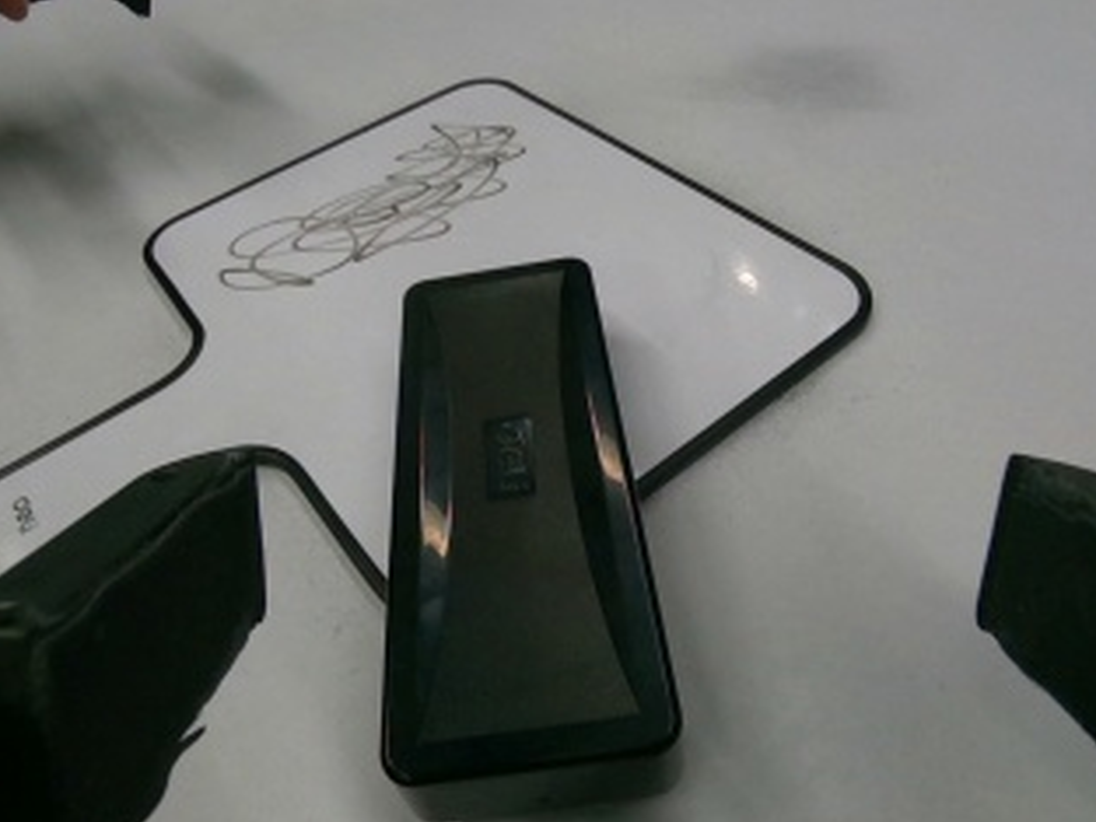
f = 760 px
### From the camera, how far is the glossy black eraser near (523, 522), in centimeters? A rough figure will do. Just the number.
15

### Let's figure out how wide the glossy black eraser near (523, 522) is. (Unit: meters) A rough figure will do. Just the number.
0.05

